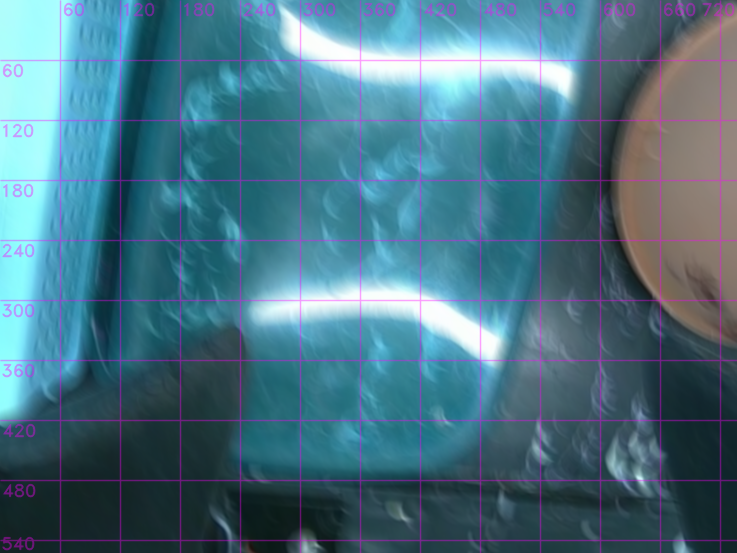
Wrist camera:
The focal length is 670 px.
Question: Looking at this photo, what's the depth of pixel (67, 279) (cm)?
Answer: 36.6 centimetres

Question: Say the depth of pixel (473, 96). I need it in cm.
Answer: 40.3 centimetres

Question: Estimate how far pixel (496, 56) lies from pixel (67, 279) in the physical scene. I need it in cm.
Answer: 27.0 centimetres

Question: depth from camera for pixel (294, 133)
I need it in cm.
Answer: 39.3 centimetres

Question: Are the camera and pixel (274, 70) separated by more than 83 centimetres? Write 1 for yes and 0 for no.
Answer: 0

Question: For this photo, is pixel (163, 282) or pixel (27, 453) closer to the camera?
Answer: pixel (27, 453)

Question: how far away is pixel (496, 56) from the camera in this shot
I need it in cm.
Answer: 39.9 centimetres

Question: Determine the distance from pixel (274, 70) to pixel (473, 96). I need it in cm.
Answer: 11.8 centimetres

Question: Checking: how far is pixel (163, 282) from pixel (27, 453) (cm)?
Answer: 33.0 centimetres

